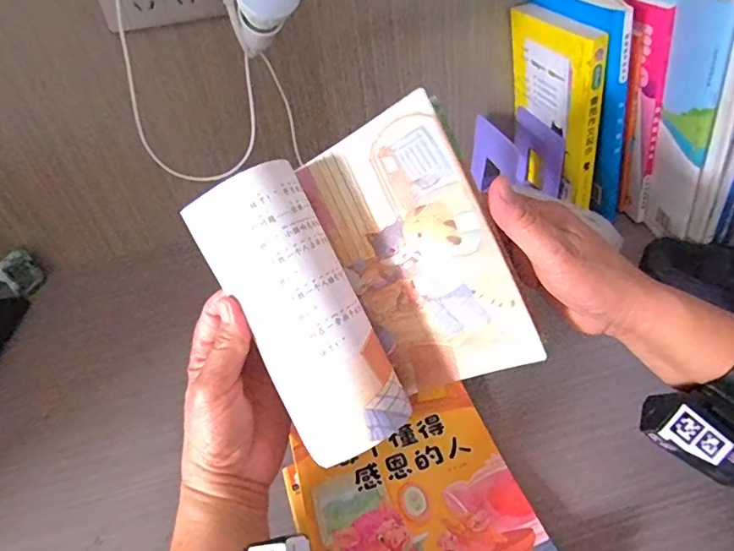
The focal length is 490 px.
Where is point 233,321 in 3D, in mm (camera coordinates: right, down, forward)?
(-85, 29, 310)

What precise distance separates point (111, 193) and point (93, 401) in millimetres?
258

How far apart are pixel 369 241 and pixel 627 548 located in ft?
0.886

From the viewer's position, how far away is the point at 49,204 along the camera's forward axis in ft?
1.921

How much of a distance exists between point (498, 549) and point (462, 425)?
0.095 metres

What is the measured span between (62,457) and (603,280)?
459 mm

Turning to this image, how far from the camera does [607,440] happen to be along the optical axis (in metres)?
0.380

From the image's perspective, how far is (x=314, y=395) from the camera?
309mm

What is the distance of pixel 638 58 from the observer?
0.474 metres

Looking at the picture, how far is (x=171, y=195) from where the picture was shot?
603mm

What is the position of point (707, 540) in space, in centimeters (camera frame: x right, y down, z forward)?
(22.4, 17.4, 32.0)

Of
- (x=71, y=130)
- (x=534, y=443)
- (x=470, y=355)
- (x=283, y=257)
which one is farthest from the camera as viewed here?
(x=71, y=130)

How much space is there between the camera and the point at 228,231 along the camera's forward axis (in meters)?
0.305

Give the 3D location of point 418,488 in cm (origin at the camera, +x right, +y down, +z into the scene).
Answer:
(3.8, 16.0, 36.4)

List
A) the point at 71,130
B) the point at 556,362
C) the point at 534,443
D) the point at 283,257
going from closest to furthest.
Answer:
the point at 283,257, the point at 534,443, the point at 556,362, the point at 71,130

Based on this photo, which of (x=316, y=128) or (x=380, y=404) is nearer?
(x=380, y=404)

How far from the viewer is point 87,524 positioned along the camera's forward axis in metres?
0.375

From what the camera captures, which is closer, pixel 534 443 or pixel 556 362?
pixel 534 443

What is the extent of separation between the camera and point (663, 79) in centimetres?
46.0

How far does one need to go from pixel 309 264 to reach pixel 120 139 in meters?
0.372

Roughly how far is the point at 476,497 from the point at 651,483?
125 millimetres

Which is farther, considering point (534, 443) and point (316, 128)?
point (316, 128)

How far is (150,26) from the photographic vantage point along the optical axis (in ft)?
1.606
